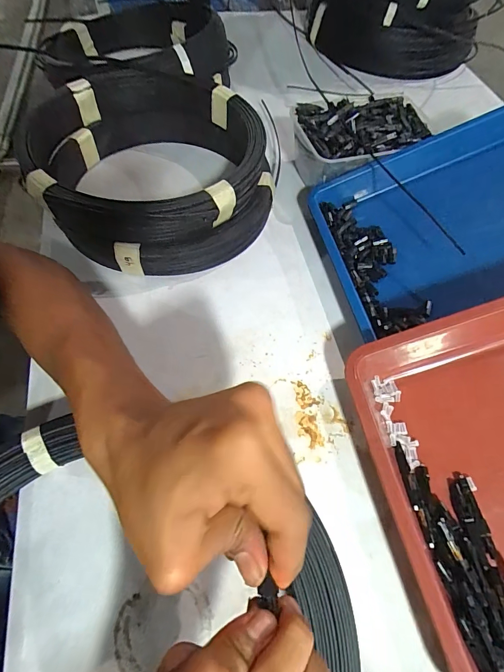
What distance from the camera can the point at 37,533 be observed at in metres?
0.269

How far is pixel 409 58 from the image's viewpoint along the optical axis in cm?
62.0

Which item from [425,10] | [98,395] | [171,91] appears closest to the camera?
[98,395]

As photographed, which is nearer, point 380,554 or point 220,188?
point 380,554

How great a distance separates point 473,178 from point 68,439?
49.5 centimetres

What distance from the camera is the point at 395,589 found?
27.0cm

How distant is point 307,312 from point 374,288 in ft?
0.264

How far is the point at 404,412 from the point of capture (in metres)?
0.332

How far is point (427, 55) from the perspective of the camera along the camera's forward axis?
61.5 cm

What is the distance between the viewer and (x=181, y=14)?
578 millimetres

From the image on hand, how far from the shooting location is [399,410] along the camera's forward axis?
33.4 cm

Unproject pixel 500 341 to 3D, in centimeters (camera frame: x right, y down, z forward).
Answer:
(22.5, 0.5, 32.5)

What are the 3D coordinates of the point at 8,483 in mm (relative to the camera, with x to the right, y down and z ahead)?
(-179, 108, 263)

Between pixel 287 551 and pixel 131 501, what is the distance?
2.77 inches

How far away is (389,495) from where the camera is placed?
0.274 meters

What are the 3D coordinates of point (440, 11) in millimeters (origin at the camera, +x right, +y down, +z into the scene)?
(318, -548, 604)

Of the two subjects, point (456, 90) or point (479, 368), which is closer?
point (479, 368)

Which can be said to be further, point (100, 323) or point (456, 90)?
point (456, 90)

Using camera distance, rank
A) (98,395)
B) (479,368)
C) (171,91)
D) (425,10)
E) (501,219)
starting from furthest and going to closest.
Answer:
1. (425,10)
2. (171,91)
3. (501,219)
4. (479,368)
5. (98,395)

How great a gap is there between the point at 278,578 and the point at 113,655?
0.167 meters

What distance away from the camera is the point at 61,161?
0.462 meters

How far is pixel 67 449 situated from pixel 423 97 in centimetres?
72.6

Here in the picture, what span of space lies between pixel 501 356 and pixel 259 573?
0.288 meters
